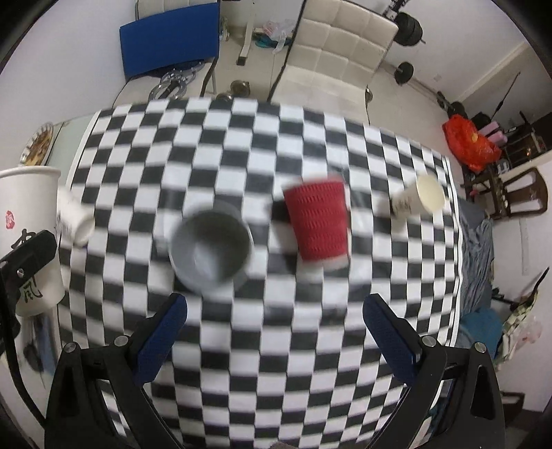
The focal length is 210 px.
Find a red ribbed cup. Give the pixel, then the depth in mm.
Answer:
(319,220), 252 mm

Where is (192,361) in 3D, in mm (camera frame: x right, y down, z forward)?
(-123, 190, 263)

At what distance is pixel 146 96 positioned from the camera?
632mm

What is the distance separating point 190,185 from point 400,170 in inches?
15.87

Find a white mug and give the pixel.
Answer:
(75, 220)

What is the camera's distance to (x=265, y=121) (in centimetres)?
34.2

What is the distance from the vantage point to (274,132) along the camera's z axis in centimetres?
34.1

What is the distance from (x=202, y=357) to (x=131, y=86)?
1.08 m

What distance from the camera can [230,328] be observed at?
281 mm

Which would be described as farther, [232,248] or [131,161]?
[131,161]

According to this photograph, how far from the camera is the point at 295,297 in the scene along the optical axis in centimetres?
30.3

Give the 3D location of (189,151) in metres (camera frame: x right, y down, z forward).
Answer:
(-0.140, -0.137, 0.312)

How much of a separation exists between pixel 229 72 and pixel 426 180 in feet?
5.06

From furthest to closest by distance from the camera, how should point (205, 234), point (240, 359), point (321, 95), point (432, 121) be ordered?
point (432, 121) > point (321, 95) > point (240, 359) > point (205, 234)

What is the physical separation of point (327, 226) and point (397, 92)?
218.9 cm

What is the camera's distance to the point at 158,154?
0.30m

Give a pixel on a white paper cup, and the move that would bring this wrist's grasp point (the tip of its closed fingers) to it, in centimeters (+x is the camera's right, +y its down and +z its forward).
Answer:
(416, 201), offset (22.4, -8.9, 15.0)

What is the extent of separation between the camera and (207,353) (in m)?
0.27

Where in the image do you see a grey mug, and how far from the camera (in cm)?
[210, 248], 26.2 cm

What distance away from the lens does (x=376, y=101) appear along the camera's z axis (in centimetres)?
137.8

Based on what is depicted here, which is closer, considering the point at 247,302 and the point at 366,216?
the point at 247,302
